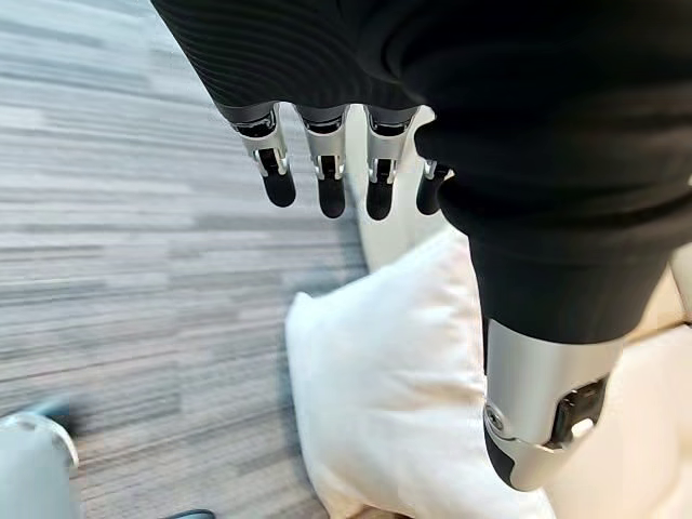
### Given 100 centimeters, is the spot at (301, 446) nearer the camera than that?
Yes.

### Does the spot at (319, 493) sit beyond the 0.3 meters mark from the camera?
Yes.

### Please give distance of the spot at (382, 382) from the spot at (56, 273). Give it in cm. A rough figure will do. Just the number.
53

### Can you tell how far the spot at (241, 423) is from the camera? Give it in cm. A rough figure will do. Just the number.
57

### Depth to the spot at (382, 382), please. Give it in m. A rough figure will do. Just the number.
0.44

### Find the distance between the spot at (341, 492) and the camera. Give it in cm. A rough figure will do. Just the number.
57

